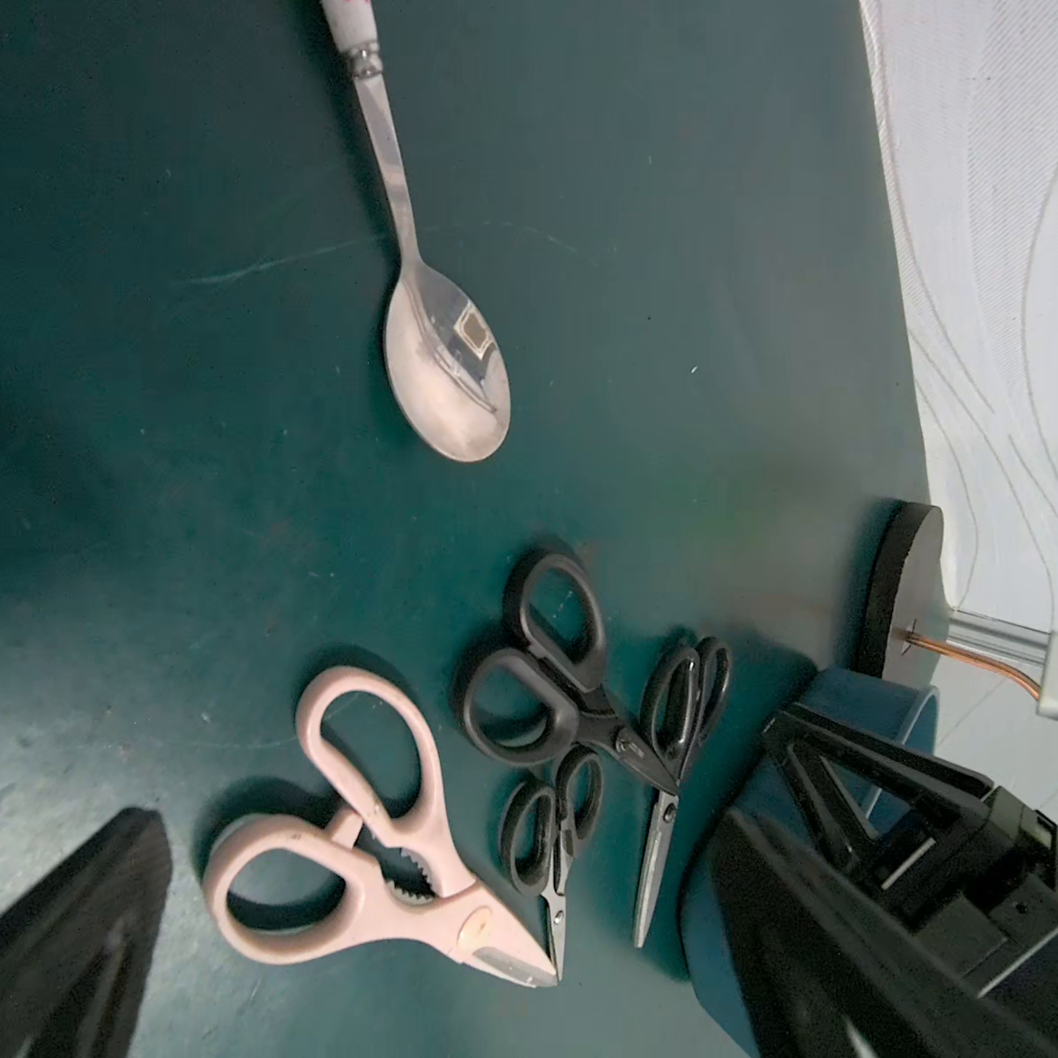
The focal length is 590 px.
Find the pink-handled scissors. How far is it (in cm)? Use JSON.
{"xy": [466, 923], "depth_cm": 21.6}
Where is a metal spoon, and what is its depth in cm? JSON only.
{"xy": [449, 380], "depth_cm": 15.7}
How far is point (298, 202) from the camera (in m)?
0.138
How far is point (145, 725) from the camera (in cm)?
13.9
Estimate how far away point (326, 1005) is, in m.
0.192
